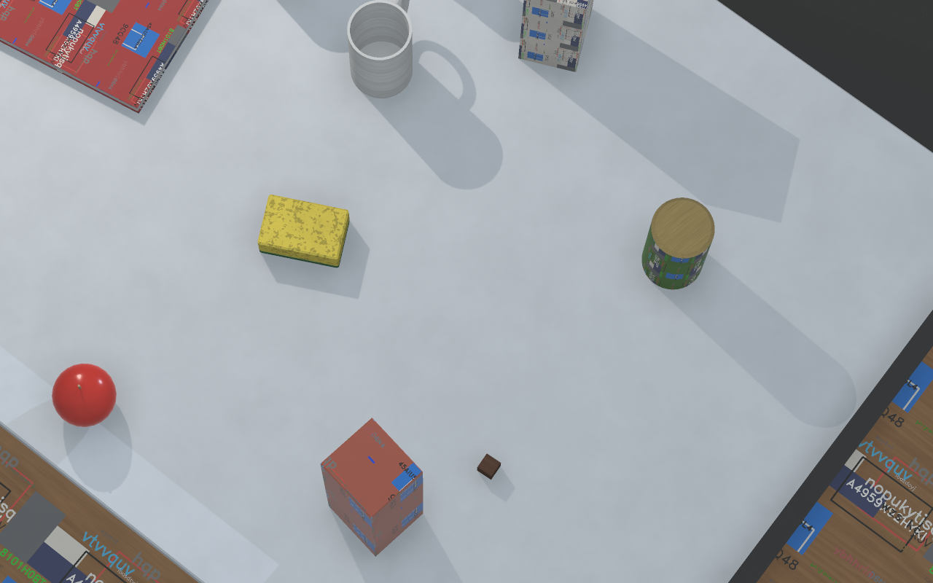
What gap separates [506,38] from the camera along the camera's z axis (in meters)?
2.654

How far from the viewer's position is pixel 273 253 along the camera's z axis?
257.0 centimetres

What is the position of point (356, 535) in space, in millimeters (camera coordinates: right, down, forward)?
(-115, 255, 2493)

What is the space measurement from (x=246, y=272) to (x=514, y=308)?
0.958 feet

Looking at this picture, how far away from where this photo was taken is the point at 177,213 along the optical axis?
2.590 metres

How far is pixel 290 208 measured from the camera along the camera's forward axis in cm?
255.9

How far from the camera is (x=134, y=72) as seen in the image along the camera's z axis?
2.619m

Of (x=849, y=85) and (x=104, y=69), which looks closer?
(x=104, y=69)

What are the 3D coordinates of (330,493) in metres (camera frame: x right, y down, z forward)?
(-0.137, 0.204, 2.410)

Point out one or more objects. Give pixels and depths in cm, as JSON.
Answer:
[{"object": "can", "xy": [677, 243], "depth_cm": 246.1}, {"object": "sponge", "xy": [303, 231], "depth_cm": 255.2}]

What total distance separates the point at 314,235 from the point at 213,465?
267 mm

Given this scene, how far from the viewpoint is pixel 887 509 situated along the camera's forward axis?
3.124 meters

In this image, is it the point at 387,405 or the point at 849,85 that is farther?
the point at 849,85

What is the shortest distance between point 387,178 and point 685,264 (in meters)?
0.350

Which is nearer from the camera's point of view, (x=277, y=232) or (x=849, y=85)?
(x=277, y=232)

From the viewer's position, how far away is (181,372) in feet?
8.333

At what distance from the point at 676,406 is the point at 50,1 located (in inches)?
32.29

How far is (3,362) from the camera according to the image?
2540mm
